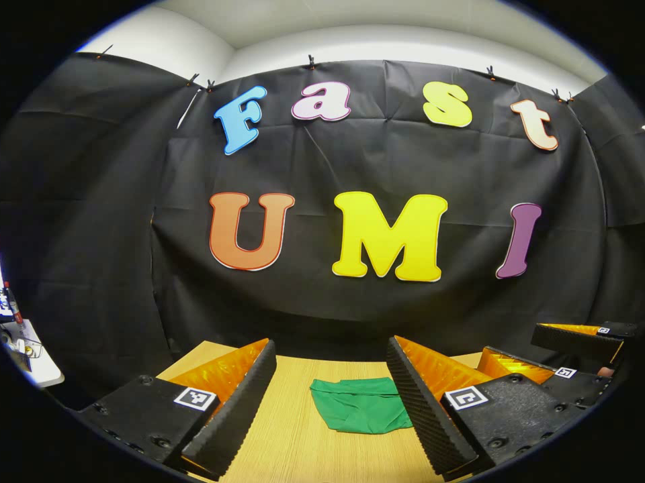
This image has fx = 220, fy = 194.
What is the depth value of the spot at (x=265, y=272)? Answer in cm. Round it. Digits only.
66
What's the 3D distance the spot at (x=376, y=138) to the spot at (x=494, y=267)? Answer in cm. Round it. Digits only.
62
How far from the camera would you say the spot at (x=336, y=233) is? Answer in cm. Round it. Digits only.
64
i need the depth for the spot at (x=271, y=249)
Answer in cm. Round it. Digits only.
66
is the spot at (x=297, y=108) further away than 29 cm from cam
(Y/N)
Y
Distance of the spot at (x=376, y=138) from the lens? Answer in cm. Round it. Digits only.
60
